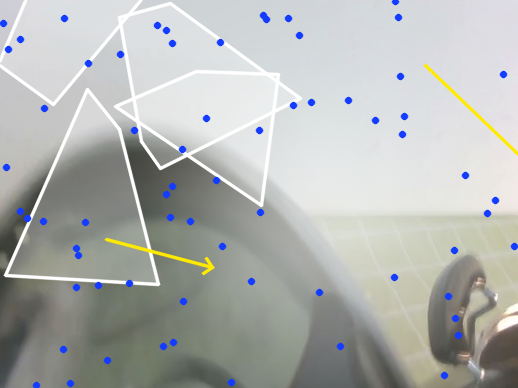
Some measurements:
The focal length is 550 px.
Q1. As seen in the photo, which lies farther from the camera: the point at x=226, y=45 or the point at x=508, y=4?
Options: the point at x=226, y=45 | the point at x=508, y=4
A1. the point at x=508, y=4

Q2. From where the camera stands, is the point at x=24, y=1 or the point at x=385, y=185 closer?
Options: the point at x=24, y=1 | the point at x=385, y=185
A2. the point at x=24, y=1

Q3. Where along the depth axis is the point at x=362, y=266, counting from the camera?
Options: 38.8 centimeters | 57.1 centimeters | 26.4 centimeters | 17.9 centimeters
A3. 57.1 centimeters

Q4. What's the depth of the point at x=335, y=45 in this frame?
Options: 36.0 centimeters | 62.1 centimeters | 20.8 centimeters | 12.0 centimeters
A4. 36.0 centimeters

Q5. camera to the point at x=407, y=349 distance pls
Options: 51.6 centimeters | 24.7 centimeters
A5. 51.6 centimeters

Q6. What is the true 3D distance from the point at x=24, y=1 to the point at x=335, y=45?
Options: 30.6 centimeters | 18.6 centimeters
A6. 18.6 centimeters

